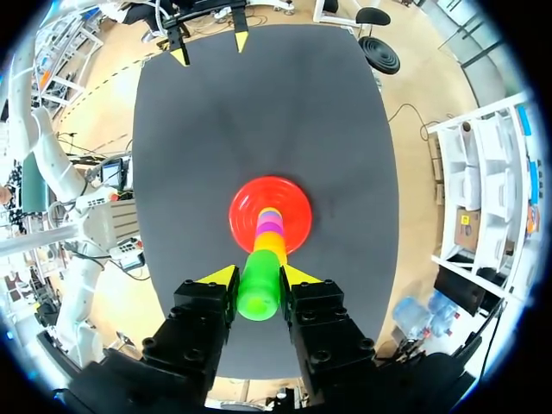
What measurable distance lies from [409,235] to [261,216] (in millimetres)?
1351

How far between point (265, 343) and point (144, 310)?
166.4 cm

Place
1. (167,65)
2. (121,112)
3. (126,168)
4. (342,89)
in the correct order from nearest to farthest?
(342,89), (167,65), (126,168), (121,112)

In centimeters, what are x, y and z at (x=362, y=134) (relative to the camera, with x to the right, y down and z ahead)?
(22.0, -15.4, 35.3)

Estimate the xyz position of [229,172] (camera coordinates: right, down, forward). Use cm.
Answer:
(-7.7, -6.2, 38.4)

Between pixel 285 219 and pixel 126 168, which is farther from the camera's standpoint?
pixel 126 168

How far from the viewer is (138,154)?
39.8 cm

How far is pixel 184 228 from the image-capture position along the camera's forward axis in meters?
0.40

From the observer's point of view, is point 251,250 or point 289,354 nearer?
point 251,250

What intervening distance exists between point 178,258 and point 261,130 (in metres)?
0.36

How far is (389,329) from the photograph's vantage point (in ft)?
3.63

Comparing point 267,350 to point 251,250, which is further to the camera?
point 267,350

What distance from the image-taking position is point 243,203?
36.4cm

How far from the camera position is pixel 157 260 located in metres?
0.41

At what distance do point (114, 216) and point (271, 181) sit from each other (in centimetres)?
58.6

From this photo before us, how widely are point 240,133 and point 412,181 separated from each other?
132.8 cm

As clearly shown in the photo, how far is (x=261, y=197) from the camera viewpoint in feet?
1.18

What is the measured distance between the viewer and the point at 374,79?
33.3cm

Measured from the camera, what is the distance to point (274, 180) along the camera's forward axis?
0.36 meters

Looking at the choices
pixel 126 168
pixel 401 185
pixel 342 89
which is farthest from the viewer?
pixel 401 185

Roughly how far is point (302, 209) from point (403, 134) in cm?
127.5

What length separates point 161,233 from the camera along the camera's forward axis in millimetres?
406

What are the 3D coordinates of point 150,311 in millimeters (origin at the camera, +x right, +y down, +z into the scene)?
(-1129, 1081, 1279)
